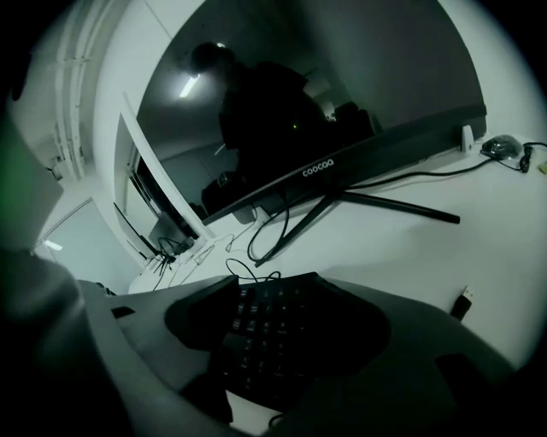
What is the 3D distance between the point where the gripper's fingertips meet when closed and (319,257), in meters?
0.110

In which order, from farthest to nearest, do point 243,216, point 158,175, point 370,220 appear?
point 158,175, point 243,216, point 370,220

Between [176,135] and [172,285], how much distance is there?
0.519m

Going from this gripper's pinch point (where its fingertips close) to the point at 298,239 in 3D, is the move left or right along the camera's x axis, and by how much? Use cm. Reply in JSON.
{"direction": "right", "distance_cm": 5.4}

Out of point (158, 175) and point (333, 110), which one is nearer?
point (333, 110)

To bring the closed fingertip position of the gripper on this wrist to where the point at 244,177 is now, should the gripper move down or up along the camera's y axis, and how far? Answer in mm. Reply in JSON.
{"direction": "up", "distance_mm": 115}

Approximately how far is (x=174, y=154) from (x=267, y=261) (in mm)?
303

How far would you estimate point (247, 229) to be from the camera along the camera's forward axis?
43.5cm

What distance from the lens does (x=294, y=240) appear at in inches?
9.89

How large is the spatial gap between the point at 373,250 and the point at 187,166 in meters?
0.358

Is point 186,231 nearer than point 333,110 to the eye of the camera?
No

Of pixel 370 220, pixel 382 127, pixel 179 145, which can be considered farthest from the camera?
pixel 179 145

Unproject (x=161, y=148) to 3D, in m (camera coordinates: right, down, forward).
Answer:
(-0.262, -0.154, 0.228)

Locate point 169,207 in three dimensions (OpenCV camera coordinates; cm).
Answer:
(-119.9, -7.0, 125.6)

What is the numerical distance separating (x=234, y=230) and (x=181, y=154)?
34.8 centimetres

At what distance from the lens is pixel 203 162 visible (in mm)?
220

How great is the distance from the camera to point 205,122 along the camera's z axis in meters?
0.173

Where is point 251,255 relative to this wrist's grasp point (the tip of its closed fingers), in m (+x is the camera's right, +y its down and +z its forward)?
(-0.045, 0.043, 0.183)

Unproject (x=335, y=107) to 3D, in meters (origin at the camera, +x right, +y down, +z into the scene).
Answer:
(0.073, -0.126, 0.120)

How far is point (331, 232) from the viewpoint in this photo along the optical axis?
0.212 m

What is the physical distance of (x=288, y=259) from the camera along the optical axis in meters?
0.219

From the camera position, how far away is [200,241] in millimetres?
583

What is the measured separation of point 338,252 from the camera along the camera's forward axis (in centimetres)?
17.2

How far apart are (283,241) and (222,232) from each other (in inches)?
18.91

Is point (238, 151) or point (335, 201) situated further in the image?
point (335, 201)

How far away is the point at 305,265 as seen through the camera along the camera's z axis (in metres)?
0.189

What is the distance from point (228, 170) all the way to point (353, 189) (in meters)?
0.241
